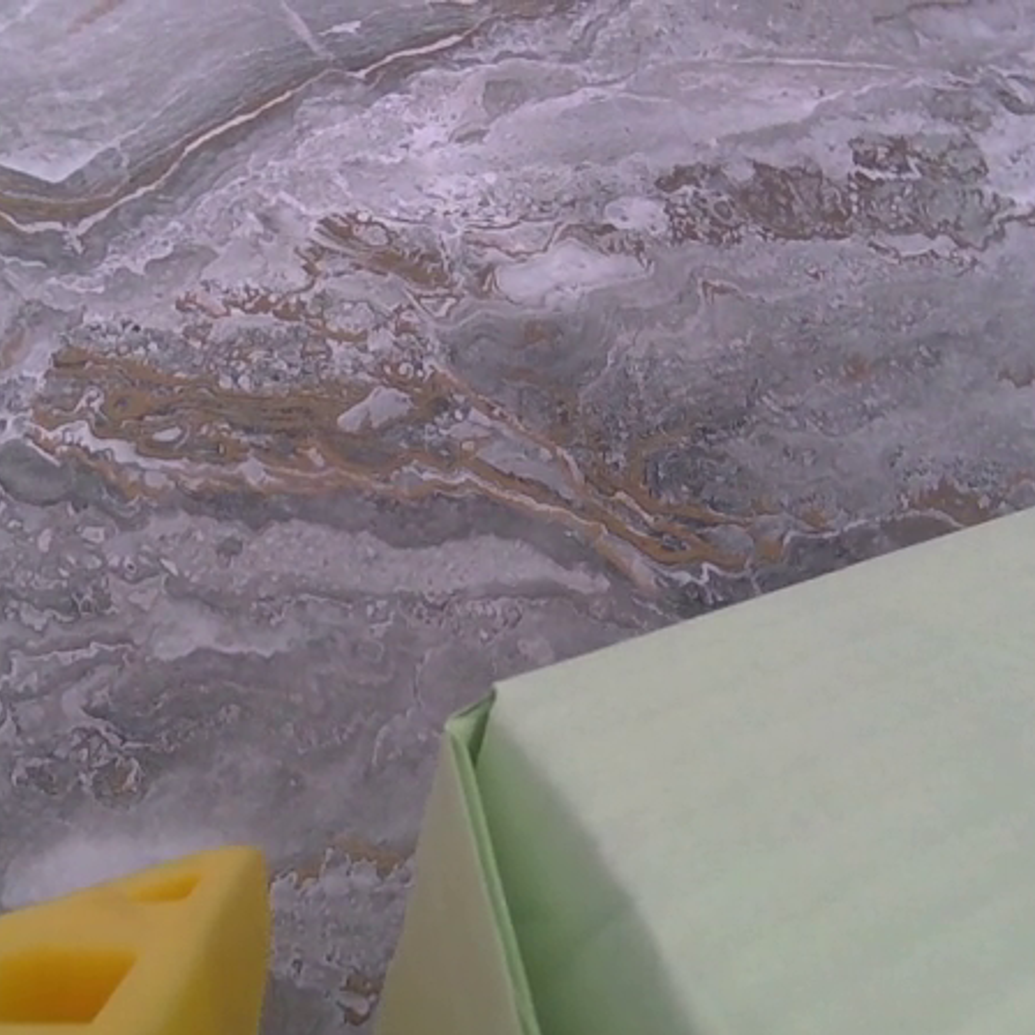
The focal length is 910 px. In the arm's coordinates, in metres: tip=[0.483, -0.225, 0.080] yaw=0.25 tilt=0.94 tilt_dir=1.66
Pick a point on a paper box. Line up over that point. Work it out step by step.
Paper box: at (673, 855)
Going straight down, the gripper lands at: (428, 896)
Error right in the image ≈ 0.011 m
Error up in the image ≈ -0.001 m
Image right, in the arm's axes = (cos(yaw), sin(yaw)) = (cos(0.25), sin(0.25)) = (0.969, 0.247)
Image up, in the arm's axes = (-sin(yaw), cos(yaw)) = (-0.247, 0.969)
Move = error right × image right + error up × image up = 0.011 × (0.969, 0.247) + (-0.001) × (-0.247, 0.969) = (0.011, 0.002) m
New position = tip + move = (0.483, -0.225) + (0.011, 0.002) = (0.494, -0.223) m
Length of the move = √(0.011² + 0.002²) = 0.011 m
Lined up before moving (within 0.02 m)? 0.011 < 0.02, so yes
